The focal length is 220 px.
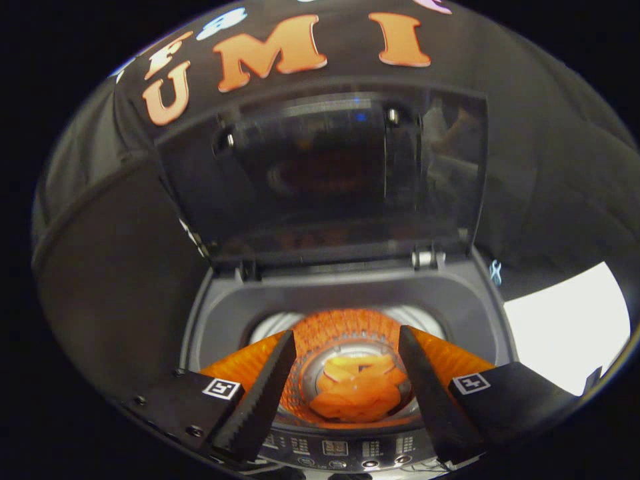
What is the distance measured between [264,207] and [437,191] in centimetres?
21.6

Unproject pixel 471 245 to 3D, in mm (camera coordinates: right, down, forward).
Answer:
(224, 9, 263)

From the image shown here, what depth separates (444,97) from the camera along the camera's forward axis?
0.497ft

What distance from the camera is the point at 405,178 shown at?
223mm

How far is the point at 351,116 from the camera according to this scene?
0.614 feet

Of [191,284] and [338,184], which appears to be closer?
[338,184]

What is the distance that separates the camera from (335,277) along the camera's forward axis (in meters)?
0.28

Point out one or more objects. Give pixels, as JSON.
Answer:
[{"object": "perforated drum", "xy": [340, 327]}]

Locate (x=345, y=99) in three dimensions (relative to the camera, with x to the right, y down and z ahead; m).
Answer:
(0.021, -0.168, 0.175)

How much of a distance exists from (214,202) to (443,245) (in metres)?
0.33

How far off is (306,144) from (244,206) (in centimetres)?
11.9

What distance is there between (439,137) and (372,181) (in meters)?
0.10

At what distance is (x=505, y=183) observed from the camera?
598 mm

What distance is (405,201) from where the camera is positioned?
0.791 feet

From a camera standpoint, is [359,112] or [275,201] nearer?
[359,112]

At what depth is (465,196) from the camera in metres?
0.22

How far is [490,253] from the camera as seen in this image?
849 mm

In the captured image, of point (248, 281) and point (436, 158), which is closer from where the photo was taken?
point (436, 158)
